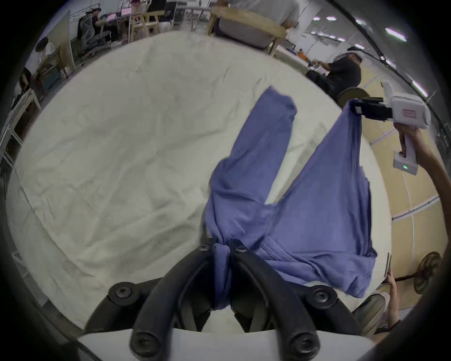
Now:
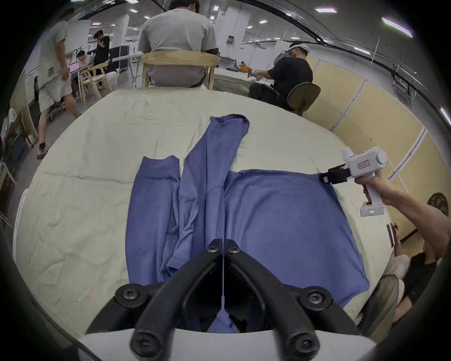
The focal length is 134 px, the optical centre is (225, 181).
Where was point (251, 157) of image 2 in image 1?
[307, 115]
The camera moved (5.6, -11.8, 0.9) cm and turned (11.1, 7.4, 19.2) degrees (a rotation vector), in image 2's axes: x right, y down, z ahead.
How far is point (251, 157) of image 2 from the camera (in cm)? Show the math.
Match in image 1: (307, 115)
Lens distortion: too large to triangulate
Depth by eye ≈ 35.1 cm
